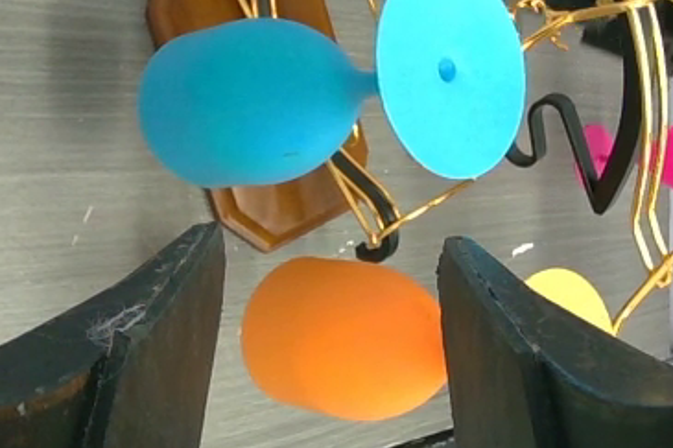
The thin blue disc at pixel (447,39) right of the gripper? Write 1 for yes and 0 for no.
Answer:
1
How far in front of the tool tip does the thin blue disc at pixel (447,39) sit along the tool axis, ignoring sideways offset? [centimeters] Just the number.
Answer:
10.7
